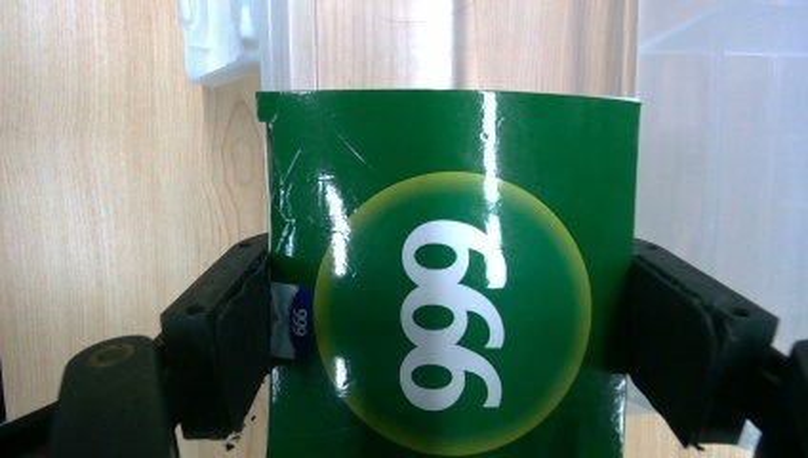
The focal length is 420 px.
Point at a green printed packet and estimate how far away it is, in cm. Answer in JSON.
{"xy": [452, 205], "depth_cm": 7.4}
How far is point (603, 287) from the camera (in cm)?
8.0
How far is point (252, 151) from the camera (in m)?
0.22
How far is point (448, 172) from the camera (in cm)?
7.3
